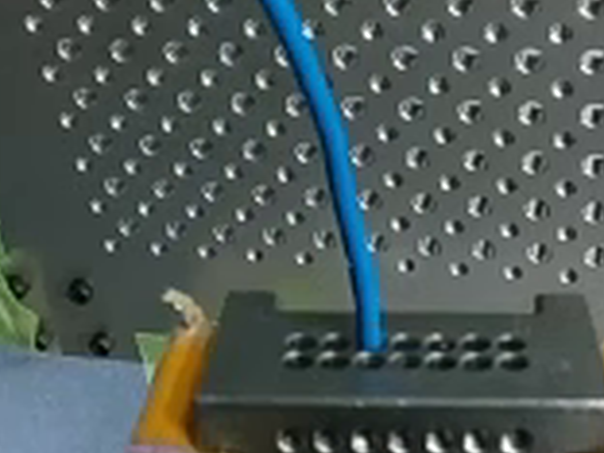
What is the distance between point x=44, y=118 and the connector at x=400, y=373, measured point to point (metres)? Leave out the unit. 0.340
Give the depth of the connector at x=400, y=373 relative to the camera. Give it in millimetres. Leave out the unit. 116
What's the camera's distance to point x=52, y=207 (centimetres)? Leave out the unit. 46.4
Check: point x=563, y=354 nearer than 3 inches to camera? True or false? False.
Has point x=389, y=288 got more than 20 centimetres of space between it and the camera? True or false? True.
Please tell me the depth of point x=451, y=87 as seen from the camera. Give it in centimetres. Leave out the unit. 37.5
